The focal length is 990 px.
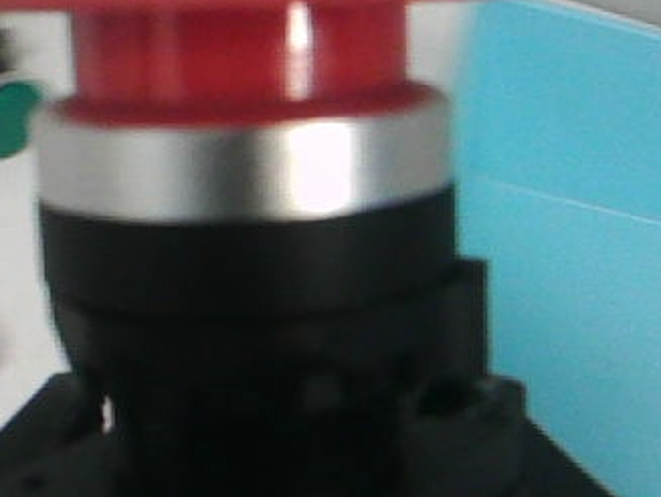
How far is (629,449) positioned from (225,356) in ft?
1.17

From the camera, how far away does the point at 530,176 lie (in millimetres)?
439

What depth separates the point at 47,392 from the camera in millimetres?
105

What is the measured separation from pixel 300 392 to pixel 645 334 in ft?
1.25

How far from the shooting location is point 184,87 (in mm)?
72

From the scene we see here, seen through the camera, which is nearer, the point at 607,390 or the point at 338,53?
the point at 338,53

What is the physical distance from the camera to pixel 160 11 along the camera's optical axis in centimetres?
7.0

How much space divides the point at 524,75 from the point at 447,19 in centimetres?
11.9

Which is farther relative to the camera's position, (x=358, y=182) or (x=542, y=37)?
(x=542, y=37)

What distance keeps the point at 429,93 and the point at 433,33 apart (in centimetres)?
42.4

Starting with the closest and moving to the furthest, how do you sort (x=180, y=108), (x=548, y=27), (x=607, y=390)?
1. (x=180, y=108)
2. (x=548, y=27)
3. (x=607, y=390)

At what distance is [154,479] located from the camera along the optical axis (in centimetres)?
7.7

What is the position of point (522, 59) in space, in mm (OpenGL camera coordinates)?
(73, 72, -381)

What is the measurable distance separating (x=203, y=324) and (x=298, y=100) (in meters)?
0.02

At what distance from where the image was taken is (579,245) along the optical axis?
17.41 inches

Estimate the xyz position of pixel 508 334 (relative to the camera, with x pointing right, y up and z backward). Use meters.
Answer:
(0.072, -0.035, -0.412)

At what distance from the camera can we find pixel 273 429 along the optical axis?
73 mm

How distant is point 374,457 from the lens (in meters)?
0.08

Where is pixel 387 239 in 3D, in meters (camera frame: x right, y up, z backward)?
(0.004, 0.001, -0.074)

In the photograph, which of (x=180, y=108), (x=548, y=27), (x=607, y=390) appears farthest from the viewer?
(x=607, y=390)

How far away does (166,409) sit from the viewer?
75 mm

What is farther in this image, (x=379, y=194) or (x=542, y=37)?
(x=542, y=37)

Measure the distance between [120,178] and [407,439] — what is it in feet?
0.11
